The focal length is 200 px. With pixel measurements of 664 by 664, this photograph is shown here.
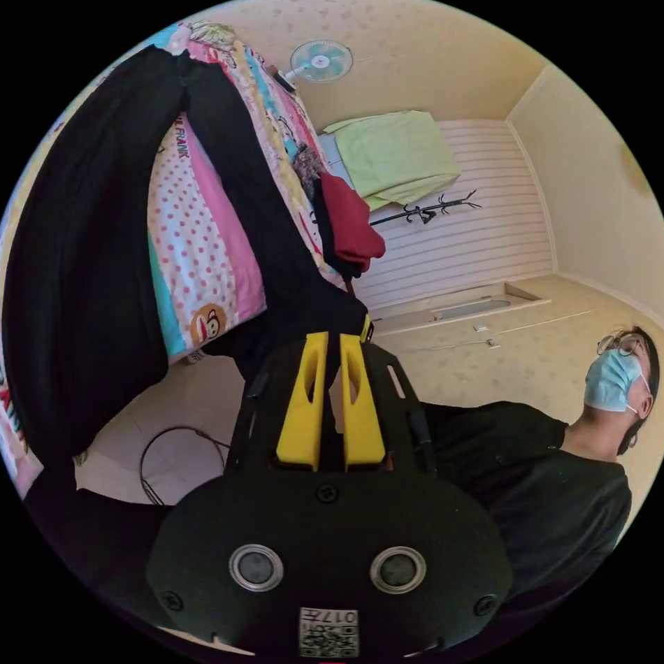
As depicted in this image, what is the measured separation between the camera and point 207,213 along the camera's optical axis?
22.9 centimetres

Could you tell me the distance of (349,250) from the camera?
0.622 m

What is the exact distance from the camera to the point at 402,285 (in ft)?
6.997

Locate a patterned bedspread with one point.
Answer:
[201, 241]

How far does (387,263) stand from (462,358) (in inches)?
55.49

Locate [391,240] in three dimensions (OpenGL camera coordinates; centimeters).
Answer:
(63.6, 98.4, -195.1)

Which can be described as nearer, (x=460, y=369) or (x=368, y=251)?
(x=368, y=251)

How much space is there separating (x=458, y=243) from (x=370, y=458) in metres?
2.367

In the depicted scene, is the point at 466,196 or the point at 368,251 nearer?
the point at 368,251

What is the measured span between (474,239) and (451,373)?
1.668 m

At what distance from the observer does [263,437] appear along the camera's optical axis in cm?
6.4

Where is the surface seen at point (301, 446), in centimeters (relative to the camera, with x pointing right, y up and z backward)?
(-1.1, -4.0, -6.2)

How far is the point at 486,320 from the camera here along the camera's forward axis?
1215 millimetres

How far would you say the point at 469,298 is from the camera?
1.930 metres

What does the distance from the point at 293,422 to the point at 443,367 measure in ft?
3.794

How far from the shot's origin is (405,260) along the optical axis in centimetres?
200.2

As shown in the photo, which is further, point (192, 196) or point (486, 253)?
point (486, 253)

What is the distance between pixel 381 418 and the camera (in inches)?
2.83
